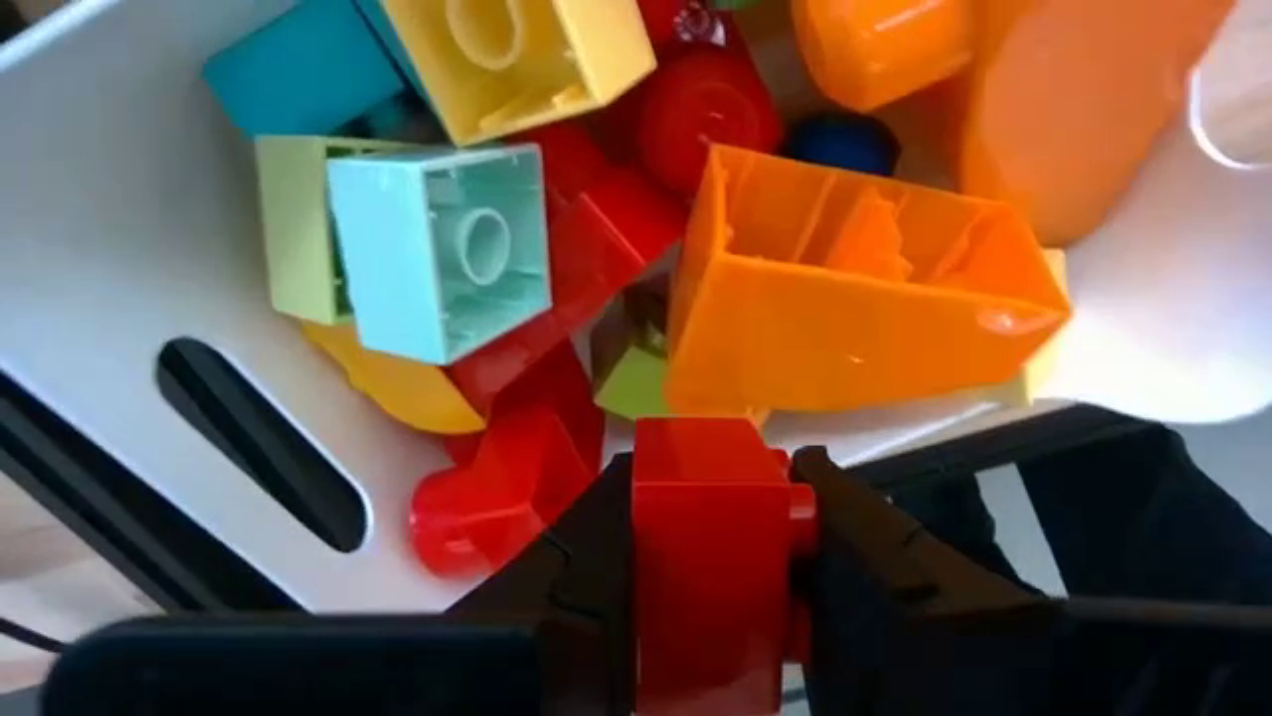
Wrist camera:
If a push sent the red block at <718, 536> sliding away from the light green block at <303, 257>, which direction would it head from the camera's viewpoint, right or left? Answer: right
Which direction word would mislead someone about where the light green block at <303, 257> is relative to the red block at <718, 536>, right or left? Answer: right
